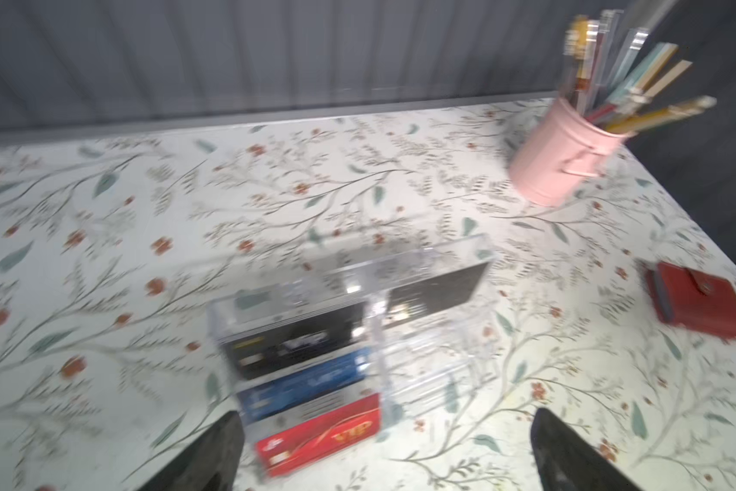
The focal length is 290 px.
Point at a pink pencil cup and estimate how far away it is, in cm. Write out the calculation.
Position in the image: (562, 154)
Endpoints: (533, 131), (594, 177)
Size in the image = sqrt((594 - 533)^2 + (177 - 131)^2) = 76 px
Actual size ≈ 8.9 cm
Depth = focal length * actual size / size in the image = 290 * 8.9 / 76 = 34.0 cm
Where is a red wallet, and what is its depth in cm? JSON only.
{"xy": [697, 303], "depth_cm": 34.5}
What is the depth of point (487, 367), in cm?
28.6
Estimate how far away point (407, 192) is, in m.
0.370
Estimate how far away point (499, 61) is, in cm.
49.6
